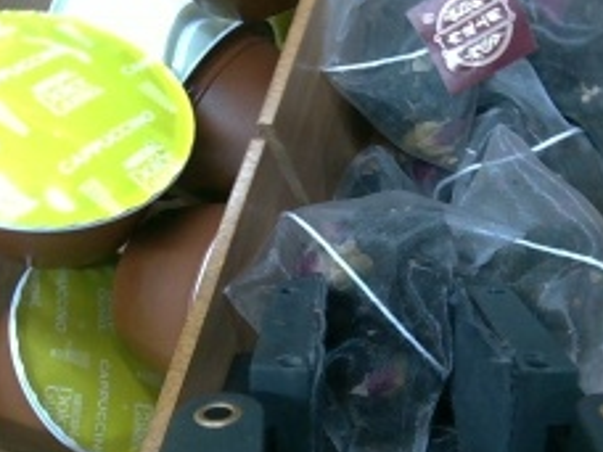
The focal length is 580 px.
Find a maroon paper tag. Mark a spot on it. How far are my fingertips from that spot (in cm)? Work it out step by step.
Where the fingertips would meet: pixel (383, 318), depth ≈ 11.2 cm
Maroon paper tag: pixel (480, 22), depth ≈ 11.4 cm
Ahead = object depth - fingertip depth = 11.4 - 11.2 = 0.2 cm
Right of the fingertips ≈ 2.0 cm
Down from the fingertips ≈ -5.9 cm
Total distance = √(ahead² + right² + down²) = √(0.2² + 2.0² + (-5.9)²) = 6.2 cm
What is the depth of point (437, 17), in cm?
11.6
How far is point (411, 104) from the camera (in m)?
0.120
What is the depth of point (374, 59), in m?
0.115
